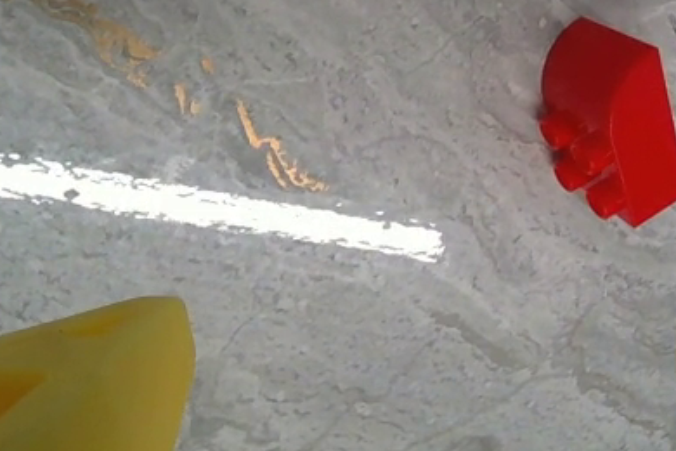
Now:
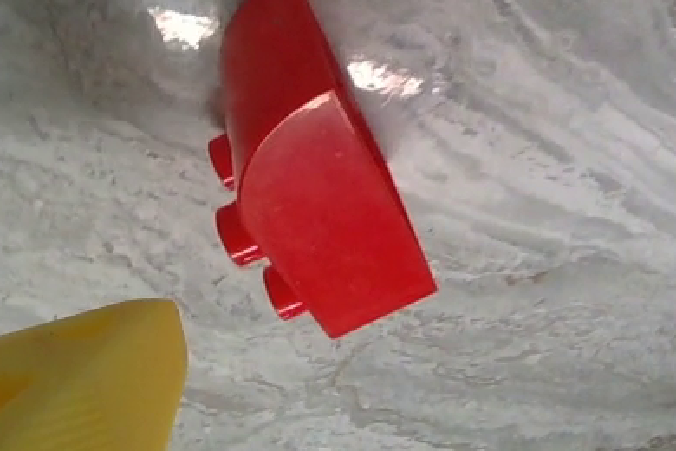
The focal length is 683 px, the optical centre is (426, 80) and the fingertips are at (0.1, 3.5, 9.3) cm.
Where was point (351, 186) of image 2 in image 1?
[659, 110]
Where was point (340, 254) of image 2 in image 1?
[647, 159]
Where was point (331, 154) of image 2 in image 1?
[652, 89]
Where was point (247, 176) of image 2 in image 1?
[614, 102]
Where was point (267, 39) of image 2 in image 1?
[586, 46]
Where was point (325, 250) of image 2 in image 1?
[642, 156]
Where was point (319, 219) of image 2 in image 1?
[642, 133]
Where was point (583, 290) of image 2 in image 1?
out of view
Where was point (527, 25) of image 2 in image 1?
out of view
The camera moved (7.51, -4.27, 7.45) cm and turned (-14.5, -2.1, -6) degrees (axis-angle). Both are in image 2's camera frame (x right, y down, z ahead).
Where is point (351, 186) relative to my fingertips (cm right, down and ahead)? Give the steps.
In image 1: (659, 110)
Lens distortion: small
With the camera's turn undone = (659, 110) rotated by (14.5, 2.1, 6) degrees = (696, -39)
Parallax in x = 696 - 351 = 345 px
Pixels from centre = 696 - 426 = 270 px
Depth = (focal length * move right - pixels from centre * move ahead) / parallax = (683 * 7.51 - 270 * 7.45) / 345 = (5129.33 - 2011.5) / 345 = 3117.83 / 345 = 9.0 cm
Right of the camera = (x - centre x) * depth / focal length = (351 - 426) * 9.0 / 683 = -1.0 cm
Down from the camera = (y - centre y) * depth / focal length = (186 - 80) * 9.0 / 683 = 1.4 cm
Offset = (right, down, depth) - fingertips = (-1.0, 1.4, 9.0) - (0.1, 3.5, 9.3) = (-1.1, -2.1, -0.3) cm
Would closing now pinch that exact spot? no
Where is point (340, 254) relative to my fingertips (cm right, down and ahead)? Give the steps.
In image 1: (647, 159)
Lens distortion: small
With the camera's turn undone = (647, 159) rotated by (14.5, 2.1, 6) degrees = (674, 10)
Parallax in x = 674 - 340 = 334 px
Pixels from centre = 674 - 426 = 248 px
Depth = (focal length * move right - pixels from centre * move ahead) / parallax = (683 * 7.51 - 248 * 7.45) / 334 = (5129.33 - 1847.6) / 334 = 3281.73 / 334 = 9.8 cm
Right of the camera = (x - centre x) * depth / focal length = (340 - 426) * 9.8 / 683 = -1.2 cm
Down from the camera = (y - centre y) * depth / focal length = (254 - 80) * 9.8 / 683 = 2.5 cm
Offset = (right, down, depth) - fingertips = (-1.2, 2.5, 9.8) - (0.1, 3.5, 9.3) = (-1.3, -1.0, 0.5) cm
Would closing now pinch that exact spot? maybe
